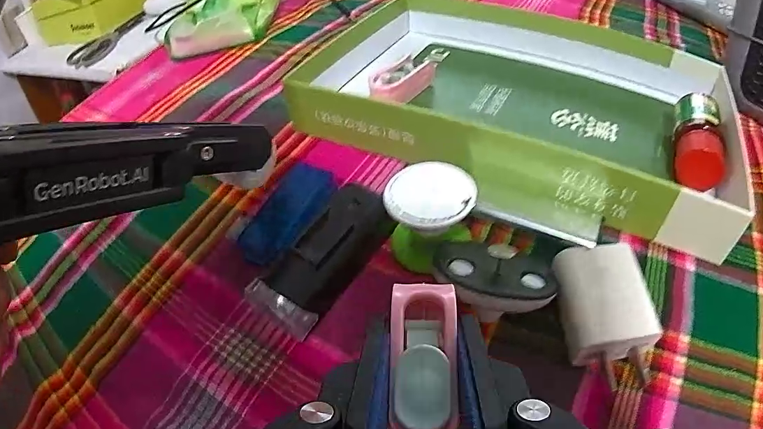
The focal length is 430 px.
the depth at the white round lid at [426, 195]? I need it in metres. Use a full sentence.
The white round lid at [426, 195] sits 0.157 metres from the camera.
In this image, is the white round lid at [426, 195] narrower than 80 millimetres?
yes
